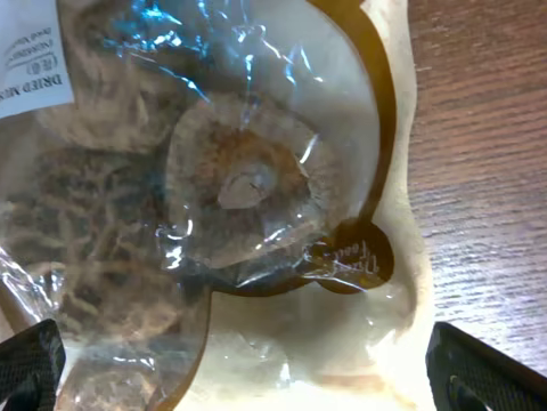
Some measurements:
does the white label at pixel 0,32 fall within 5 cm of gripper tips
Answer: no
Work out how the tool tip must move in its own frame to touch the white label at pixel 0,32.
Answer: left: 6.2 cm, up: 7.2 cm and forward: 3.0 cm
